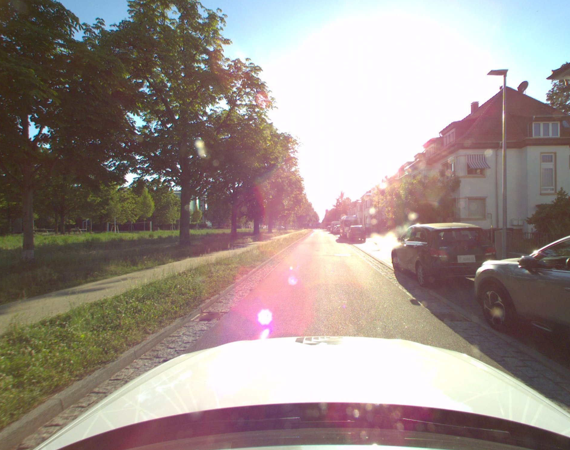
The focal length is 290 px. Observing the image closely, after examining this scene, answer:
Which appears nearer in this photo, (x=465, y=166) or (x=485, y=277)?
(x=485, y=277)

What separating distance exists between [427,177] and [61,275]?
853 inches

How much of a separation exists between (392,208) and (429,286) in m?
16.9

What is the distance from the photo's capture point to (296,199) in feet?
150

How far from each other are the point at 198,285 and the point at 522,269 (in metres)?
6.38

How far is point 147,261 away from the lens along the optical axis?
1131cm

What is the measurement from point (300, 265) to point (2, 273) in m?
8.10

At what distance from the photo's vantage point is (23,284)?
7064 mm

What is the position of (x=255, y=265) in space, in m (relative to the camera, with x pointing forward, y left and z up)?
(11.09, 1.03, -1.49)

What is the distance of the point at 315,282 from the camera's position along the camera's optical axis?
7.59m

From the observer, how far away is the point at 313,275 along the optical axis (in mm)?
8934

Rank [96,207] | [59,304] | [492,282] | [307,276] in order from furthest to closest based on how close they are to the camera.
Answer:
1. [96,207]
2. [307,276]
3. [59,304]
4. [492,282]

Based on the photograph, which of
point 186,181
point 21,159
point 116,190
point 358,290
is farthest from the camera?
point 186,181

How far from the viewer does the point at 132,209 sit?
4779 centimetres

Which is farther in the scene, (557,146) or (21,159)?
(557,146)

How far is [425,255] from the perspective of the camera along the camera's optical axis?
264 inches

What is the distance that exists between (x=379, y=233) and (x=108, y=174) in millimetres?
29572

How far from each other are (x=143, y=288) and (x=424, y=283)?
20.8 ft

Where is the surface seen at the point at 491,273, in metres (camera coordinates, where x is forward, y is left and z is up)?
(4.03, -3.08, -0.71)

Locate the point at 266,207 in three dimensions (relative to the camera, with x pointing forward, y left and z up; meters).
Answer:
(46.17, 2.58, 2.69)

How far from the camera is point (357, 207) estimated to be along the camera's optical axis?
234 ft

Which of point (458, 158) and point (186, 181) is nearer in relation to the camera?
point (186, 181)

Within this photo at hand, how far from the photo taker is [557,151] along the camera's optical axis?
18219 mm
